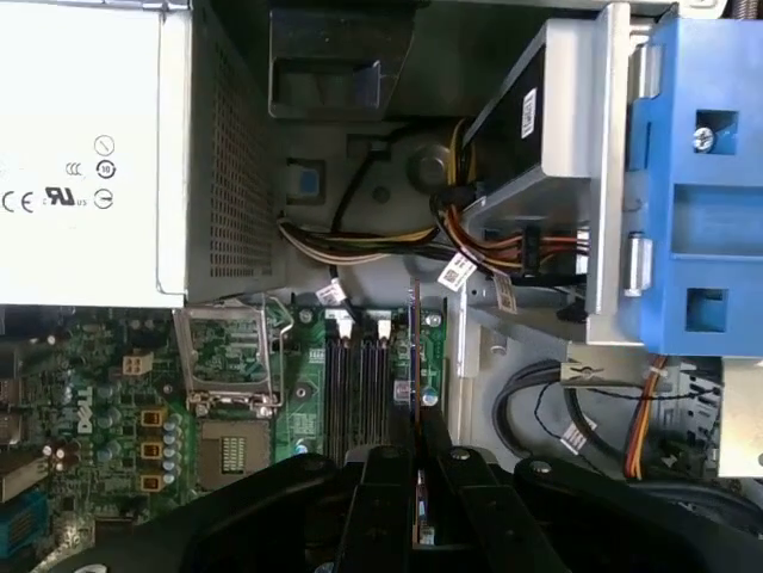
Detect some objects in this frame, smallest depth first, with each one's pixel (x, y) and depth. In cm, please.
- silver power supply: [137, 147]; 12.0 cm
- multicolored cable bundle: [639, 425]; 22.6 cm
- black cable: [742, 511]; 23.6 cm
- black cable: [571, 401]; 25.9 cm
- multicolored cable bundle: [334, 247]; 26.1 cm
- green motherboard: [125, 436]; 26.5 cm
- black cable: [394, 136]; 27.0 cm
- black cable: [539, 374]; 27.5 cm

